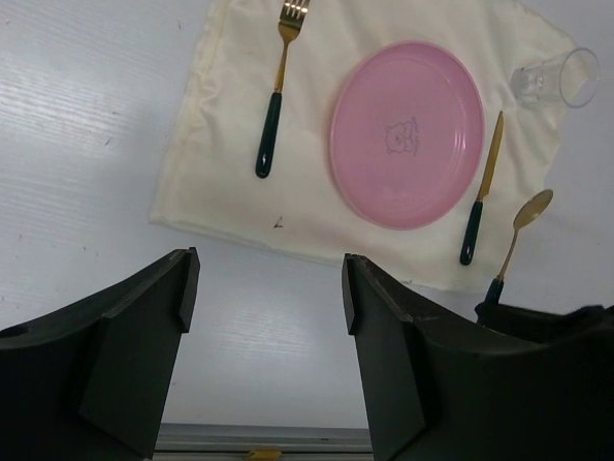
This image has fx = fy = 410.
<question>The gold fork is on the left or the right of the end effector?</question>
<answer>Right</answer>
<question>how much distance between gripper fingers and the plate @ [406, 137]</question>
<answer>About 352 mm</answer>
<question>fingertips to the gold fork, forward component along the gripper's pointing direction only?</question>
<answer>About 321 mm</answer>
